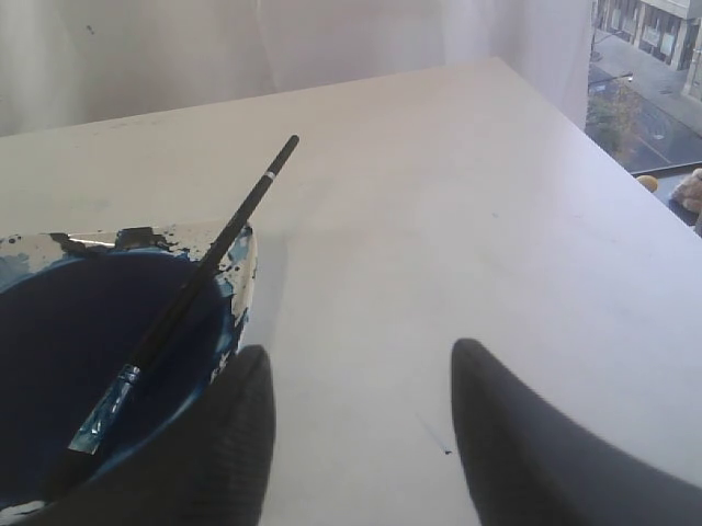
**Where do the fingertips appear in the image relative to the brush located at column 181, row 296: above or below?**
Below

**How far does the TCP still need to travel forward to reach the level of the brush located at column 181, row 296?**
About 24.1cm

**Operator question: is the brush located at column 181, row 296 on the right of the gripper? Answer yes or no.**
No

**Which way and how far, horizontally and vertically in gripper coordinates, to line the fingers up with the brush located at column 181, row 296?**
11.6cm left; 9.5cm down

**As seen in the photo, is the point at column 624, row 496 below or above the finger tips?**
Below

